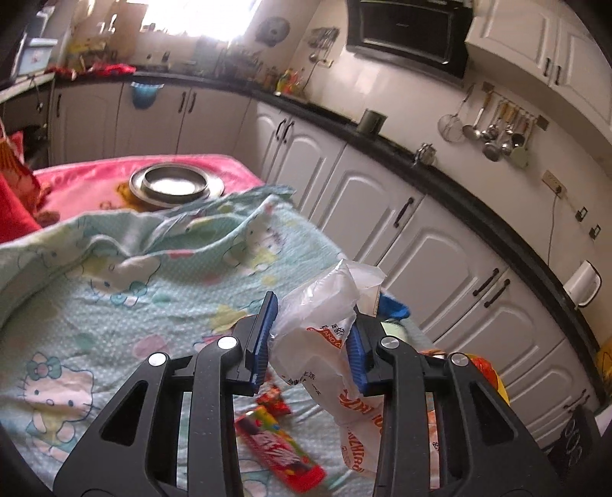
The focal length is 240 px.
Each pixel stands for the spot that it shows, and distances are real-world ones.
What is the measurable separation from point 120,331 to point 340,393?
0.214m

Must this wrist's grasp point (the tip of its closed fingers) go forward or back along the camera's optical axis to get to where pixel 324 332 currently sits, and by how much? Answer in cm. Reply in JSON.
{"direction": "back", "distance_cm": 4.1}

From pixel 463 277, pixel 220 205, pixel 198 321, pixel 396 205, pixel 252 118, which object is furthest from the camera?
pixel 252 118

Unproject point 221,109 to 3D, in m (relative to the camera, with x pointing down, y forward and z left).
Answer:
(-0.827, 1.223, 0.523)

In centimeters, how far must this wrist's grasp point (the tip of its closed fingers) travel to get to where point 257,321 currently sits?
4.4

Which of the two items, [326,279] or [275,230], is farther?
[275,230]

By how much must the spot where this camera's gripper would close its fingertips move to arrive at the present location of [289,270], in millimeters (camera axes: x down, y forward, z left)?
(7, 228, 24)

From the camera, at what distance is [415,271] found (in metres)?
0.803

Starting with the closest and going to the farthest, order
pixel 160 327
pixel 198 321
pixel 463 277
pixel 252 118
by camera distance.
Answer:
pixel 160 327, pixel 198 321, pixel 463 277, pixel 252 118

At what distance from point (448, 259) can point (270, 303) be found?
78.8 centimetres

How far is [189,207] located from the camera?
347mm

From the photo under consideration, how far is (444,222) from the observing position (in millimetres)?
699

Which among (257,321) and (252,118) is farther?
(252,118)

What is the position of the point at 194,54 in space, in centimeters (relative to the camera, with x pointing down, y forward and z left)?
(-139.4, 117.1, 82.2)

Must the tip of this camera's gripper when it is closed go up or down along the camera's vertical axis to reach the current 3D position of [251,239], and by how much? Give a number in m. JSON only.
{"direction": "up", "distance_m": 0.041}

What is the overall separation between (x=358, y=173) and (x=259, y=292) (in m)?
0.750

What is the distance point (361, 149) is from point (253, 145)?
0.762m

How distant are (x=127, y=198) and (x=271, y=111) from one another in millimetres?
1111

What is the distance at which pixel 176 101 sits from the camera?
994 millimetres

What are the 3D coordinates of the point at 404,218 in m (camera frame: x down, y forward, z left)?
(-0.092, 0.804, -0.359)

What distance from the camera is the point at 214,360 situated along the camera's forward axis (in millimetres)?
66

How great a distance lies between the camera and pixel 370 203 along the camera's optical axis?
2.933ft

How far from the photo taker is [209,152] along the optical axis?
4.517ft

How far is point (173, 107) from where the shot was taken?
1.005m

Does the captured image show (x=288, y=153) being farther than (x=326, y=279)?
Yes

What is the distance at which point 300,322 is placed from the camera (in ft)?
0.302

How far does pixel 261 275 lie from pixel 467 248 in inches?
26.99
